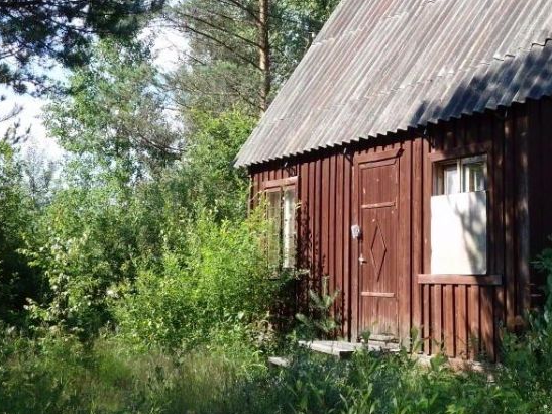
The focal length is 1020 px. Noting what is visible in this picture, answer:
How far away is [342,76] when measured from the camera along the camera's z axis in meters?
14.5

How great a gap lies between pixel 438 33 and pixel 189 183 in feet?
32.6

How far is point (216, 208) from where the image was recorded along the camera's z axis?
703 inches

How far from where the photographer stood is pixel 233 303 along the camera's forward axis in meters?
13.8

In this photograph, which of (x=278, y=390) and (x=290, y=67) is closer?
(x=278, y=390)

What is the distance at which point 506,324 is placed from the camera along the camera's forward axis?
9.97 metres

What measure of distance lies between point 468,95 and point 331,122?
3314 mm

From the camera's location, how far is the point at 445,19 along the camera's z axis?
1269cm

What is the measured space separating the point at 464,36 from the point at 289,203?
4309 mm

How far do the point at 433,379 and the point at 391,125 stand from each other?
610 centimetres

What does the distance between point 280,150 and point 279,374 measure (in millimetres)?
5996

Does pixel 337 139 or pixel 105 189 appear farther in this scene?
pixel 105 189

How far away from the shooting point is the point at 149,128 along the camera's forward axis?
28.5 metres

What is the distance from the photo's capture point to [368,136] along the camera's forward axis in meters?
12.2

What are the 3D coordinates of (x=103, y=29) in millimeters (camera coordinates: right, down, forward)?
(-1365, -1406, 8070)

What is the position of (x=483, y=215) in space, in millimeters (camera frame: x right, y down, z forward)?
(2171, 88, 10534)

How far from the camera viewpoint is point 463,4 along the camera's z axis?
12589 mm

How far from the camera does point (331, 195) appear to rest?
1357cm

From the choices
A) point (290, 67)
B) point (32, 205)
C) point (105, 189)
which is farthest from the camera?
point (290, 67)

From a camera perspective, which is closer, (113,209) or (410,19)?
(410,19)

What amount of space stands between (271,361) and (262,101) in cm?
1669

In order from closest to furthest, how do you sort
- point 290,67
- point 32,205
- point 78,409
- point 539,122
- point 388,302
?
point 78,409, point 539,122, point 388,302, point 32,205, point 290,67

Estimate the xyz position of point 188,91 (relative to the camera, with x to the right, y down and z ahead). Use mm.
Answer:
(-2434, -3222, 28292)
